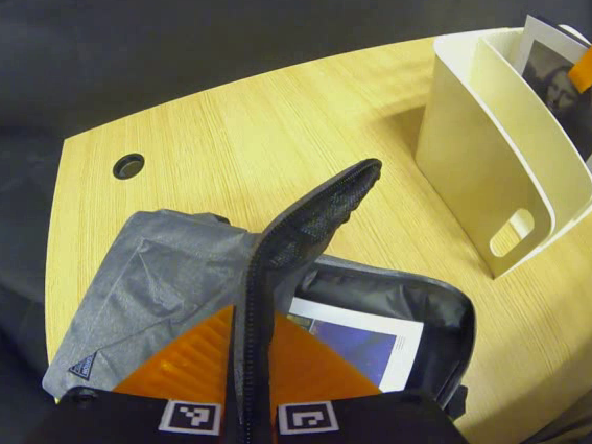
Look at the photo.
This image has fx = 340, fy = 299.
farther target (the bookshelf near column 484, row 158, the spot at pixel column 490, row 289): spot at pixel column 490, row 289
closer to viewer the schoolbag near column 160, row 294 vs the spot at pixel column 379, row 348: spot at pixel column 379, row 348
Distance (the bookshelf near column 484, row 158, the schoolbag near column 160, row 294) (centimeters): 36.9
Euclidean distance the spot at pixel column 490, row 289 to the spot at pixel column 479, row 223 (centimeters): 9.2
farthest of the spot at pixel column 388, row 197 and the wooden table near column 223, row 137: wooden table near column 223, row 137
